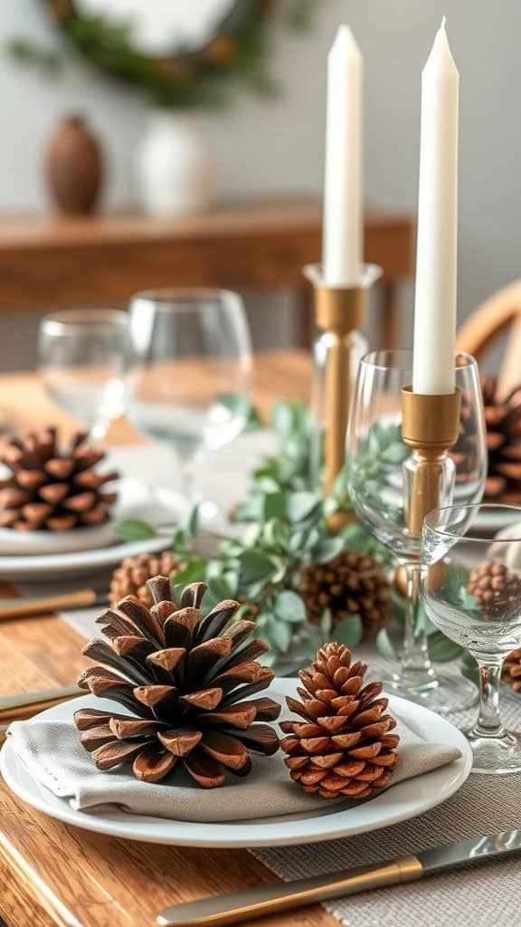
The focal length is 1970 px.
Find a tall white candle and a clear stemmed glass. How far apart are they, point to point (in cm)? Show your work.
Tall white candle: pixel (438, 224), depth ~ 115.6 cm
Clear stemmed glass: pixel (392, 499), depth ~ 119.1 cm
Difference across the image ~ 16.3 cm
Depth difference = 119.1 - 115.6 = 3.5 cm
Total distance = sqrt(difference across the image**2 + depth difference**2) = sqrt(16.3**2 + 3.5**2) = 16.7 cm
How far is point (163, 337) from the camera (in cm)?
146.6
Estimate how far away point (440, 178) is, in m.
1.153
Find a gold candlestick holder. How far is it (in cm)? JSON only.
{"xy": [336, 366], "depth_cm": 143.2}
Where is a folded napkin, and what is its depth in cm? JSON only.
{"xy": [183, 793], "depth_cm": 99.4}
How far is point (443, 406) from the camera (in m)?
1.161
